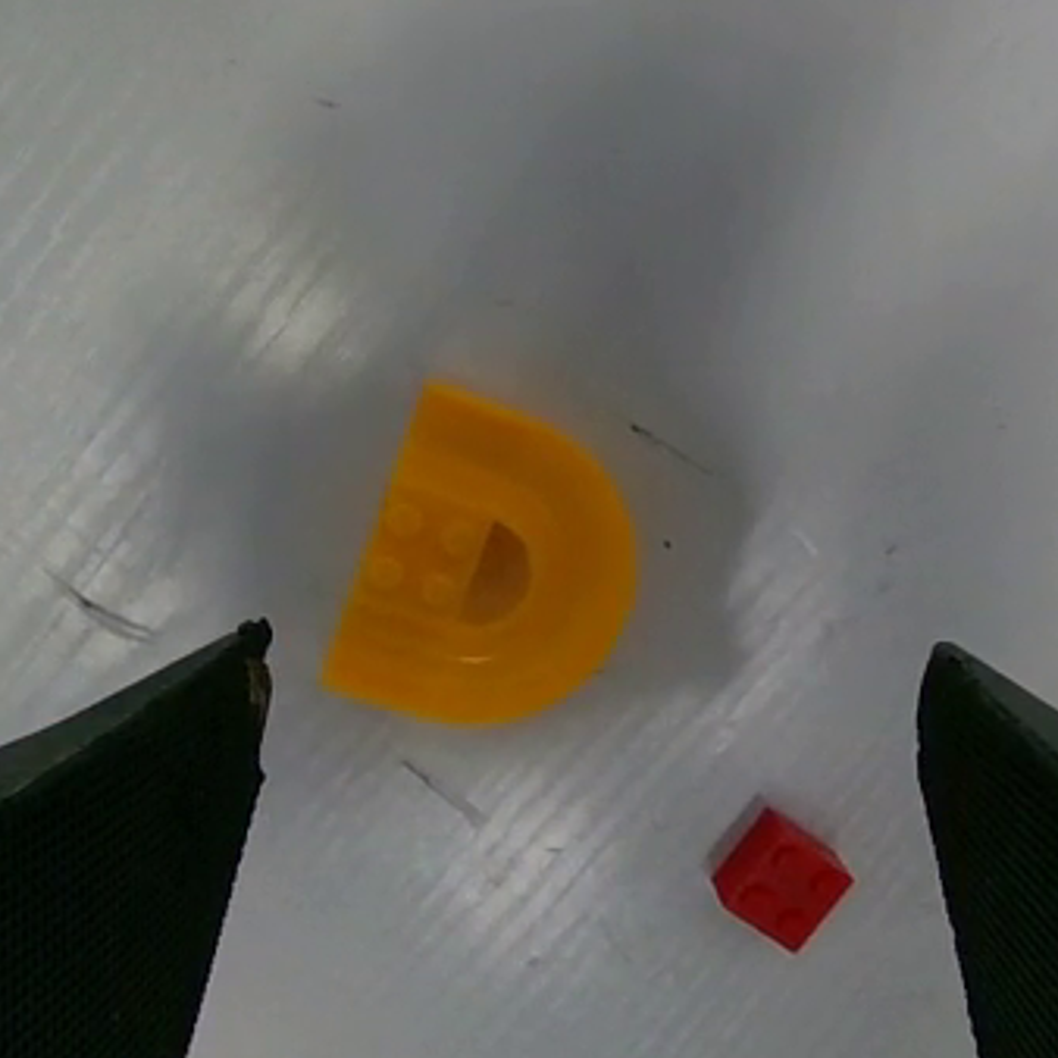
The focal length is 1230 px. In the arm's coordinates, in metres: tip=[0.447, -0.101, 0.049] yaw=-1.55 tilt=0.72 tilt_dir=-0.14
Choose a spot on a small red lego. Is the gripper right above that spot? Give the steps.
Small red lego: at (780, 878)
Where the gripper would land: (567, 593)
Offset right in the image: about 0.035 m
Offset up in the image: about -0.050 m
Image right, in the arm's axes = (cos(yaw), sin(yaw)) = (cos(-1.55), sin(-1.55)) = (0.021, -1.000)
Image up, in the arm's axes = (-sin(yaw), cos(yaw)) = (1.000, 0.021)
Move = offset right * image right + offset up * image up = 0.035 * (0.021, -1.000) + (-0.050) * (1.000, 0.021) = (-0.049, -0.036) m
Target = tip + move = (0.447, -0.101) + (-0.049, -0.036) = (0.398, -0.137) m
Length of the move = sqrt((-0.049)^2 + (-0.036)^2) = 0.061 m
Lined up (within 0.02 m)? 0.061 >= 0.02, so no
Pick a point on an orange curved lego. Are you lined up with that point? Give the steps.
Orange curved lego: at (480, 552)
Where the gripper would land: (567, 593)
Offset right in the image: about -0.013 m
Offset up in the image: about 0.006 m
Image right, in the arm's axes = (cos(yaw), sin(yaw)) = (cos(-1.55), sin(-1.55)) = (0.021, -1.000)
Image up, in the arm's axes = (-sin(yaw), cos(yaw)) = (1.000, 0.021)
Move = offset right * image right + offset up * image up = -0.013 * (0.021, -1.000) + 0.006 * (1.000, 0.021) = (0.006, 0.013) m
Target = tip + move = (0.447, -0.101) + (0.006, 0.013) = (0.453, -0.088) m
Length of the move = sqrt(0.006^2 + 0.013^2) = 0.014 m
Lined up (within 0.02 m)? 0.014 < 0.02, so yes
